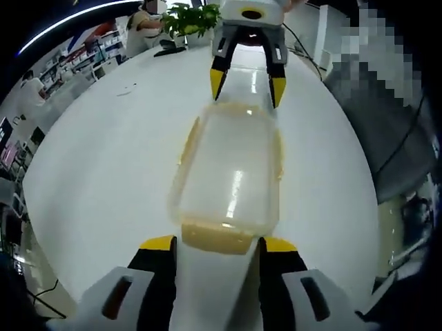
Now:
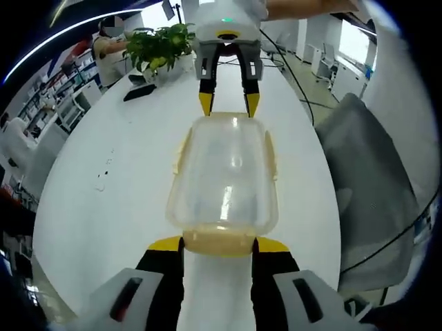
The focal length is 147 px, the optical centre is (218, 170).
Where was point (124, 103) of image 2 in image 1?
[154, 58]
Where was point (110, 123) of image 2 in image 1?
[140, 66]
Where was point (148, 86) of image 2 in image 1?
[177, 48]
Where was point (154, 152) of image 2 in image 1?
[185, 71]
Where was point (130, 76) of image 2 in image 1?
[161, 41]
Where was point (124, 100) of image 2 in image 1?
[154, 56]
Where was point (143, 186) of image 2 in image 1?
[172, 84]
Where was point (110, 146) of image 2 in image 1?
[140, 74]
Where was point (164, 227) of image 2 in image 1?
[188, 101]
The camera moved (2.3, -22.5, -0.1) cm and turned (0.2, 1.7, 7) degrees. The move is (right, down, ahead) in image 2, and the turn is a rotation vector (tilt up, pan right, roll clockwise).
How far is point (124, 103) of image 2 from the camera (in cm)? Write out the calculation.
Match in image 1: (154, 58)
Lens distortion: too large to triangulate
Depth by eye ≈ 52.8 cm
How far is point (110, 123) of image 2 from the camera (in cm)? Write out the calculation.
Match in image 1: (140, 66)
Lens distortion: too large to triangulate
Depth by eye ≈ 45.7 cm
